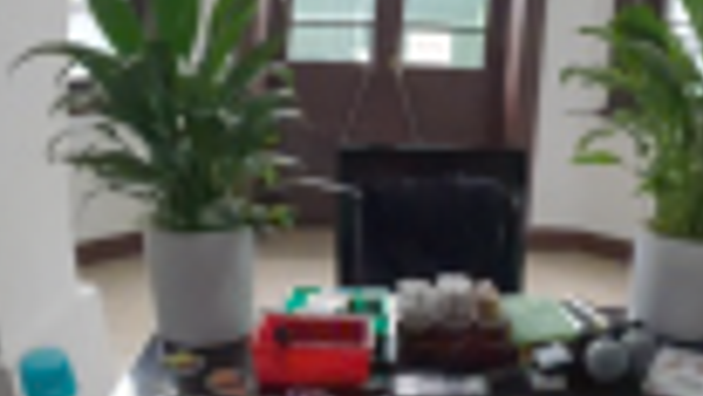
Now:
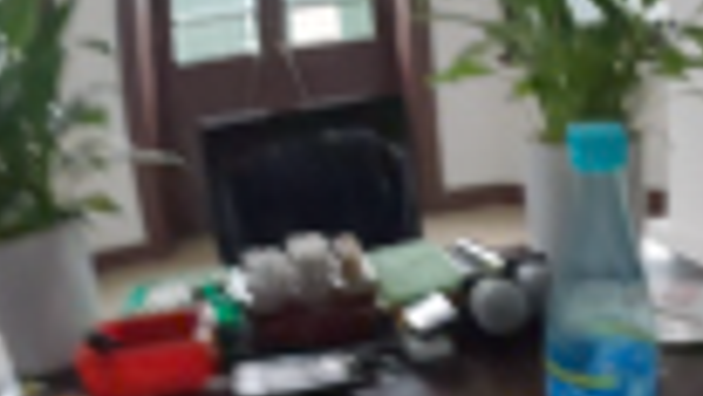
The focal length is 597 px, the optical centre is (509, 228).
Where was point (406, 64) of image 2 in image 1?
[511, 102]
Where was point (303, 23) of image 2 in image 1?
[417, 45]
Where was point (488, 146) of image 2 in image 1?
[576, 195]
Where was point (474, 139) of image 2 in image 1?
[564, 186]
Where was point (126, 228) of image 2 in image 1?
hidden
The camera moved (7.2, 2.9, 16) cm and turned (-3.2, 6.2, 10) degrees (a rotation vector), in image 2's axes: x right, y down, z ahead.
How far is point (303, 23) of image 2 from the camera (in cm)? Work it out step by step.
In image 1: (417, 45)
Lens distortion: too large to triangulate
Depth ≈ 336.3 cm
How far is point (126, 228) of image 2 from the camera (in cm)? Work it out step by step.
In image 1: hidden, so can't triangulate
Depth ≈ 309.1 cm
